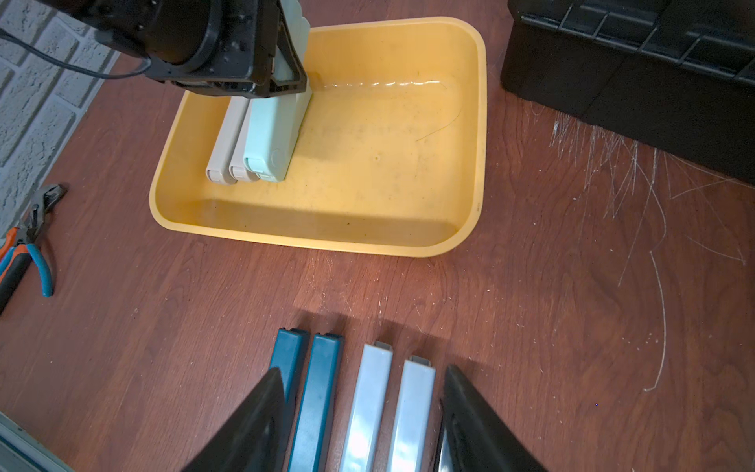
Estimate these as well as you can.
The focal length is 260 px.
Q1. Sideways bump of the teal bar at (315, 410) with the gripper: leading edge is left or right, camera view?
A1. Left.

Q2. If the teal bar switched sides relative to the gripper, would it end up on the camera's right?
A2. Yes.

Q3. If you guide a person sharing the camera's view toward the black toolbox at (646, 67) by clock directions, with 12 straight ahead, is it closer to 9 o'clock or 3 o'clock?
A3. 3 o'clock.

